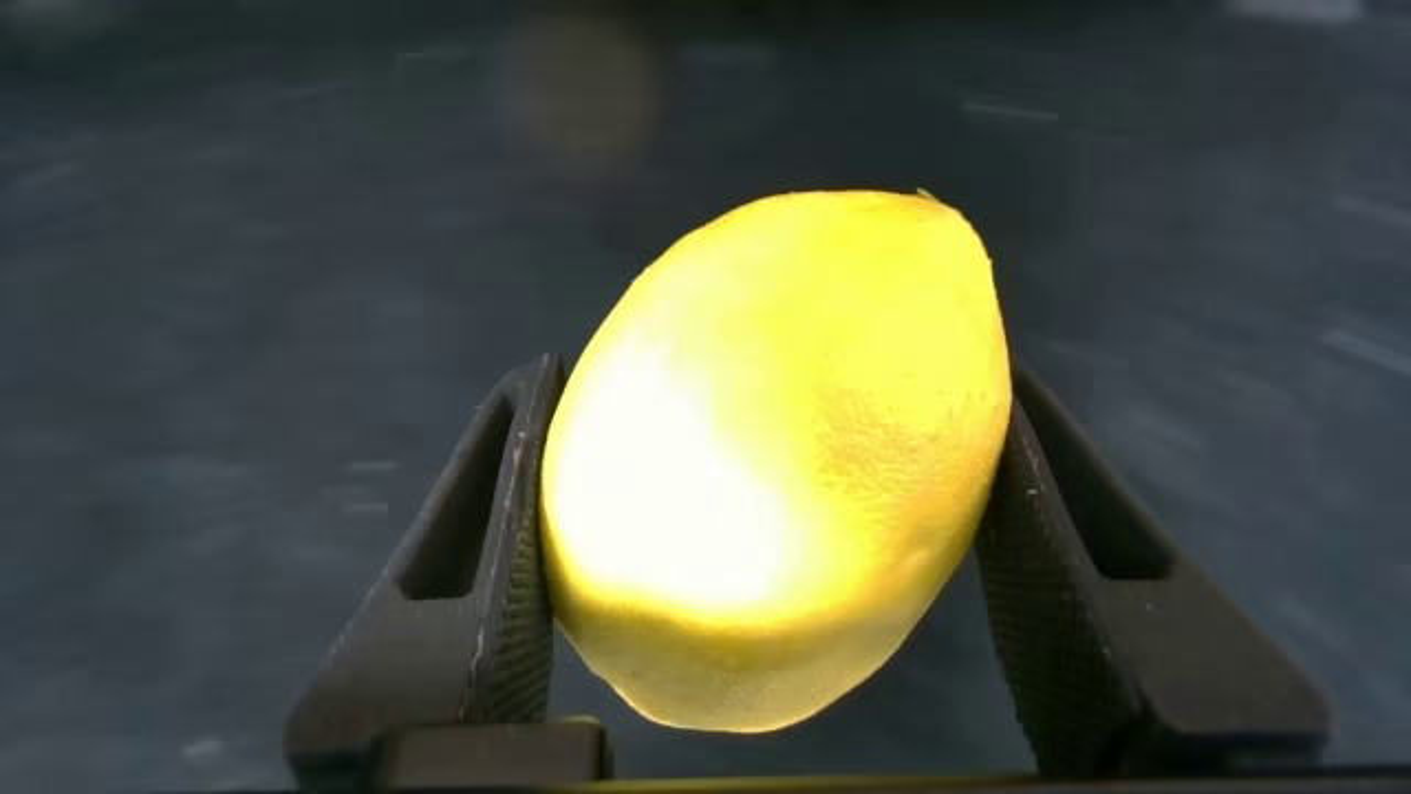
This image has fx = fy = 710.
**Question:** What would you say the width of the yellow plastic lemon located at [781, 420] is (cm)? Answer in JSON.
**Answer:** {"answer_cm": 6.0}

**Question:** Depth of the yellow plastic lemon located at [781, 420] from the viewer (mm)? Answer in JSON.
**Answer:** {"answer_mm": 81}

